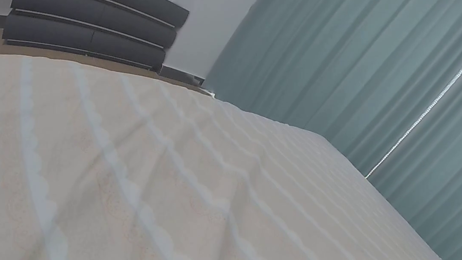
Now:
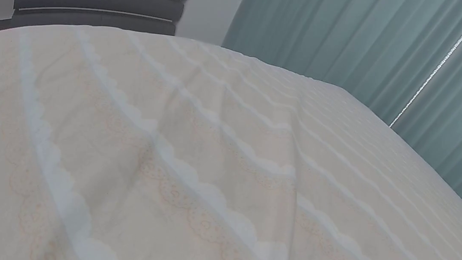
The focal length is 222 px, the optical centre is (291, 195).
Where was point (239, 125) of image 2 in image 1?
[165, 204]
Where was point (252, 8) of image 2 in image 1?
[243, 45]
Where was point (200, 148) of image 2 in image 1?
[101, 246]
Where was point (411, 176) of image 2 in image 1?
[380, 242]
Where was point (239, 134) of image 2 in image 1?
[160, 218]
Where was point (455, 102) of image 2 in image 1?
[433, 154]
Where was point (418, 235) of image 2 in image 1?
out of view
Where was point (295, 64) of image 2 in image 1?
[278, 106]
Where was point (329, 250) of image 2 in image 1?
out of view
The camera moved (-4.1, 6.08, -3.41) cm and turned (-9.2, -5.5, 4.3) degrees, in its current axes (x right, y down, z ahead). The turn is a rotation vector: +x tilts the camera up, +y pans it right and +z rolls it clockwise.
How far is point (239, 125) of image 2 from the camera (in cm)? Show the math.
In image 1: (165, 204)
Lens distortion: too large to triangulate
Depth by eye ~ 23.0 cm
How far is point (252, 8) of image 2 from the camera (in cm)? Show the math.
In image 1: (243, 45)
Lens distortion: too large to triangulate
Depth by eye ~ 154.4 cm
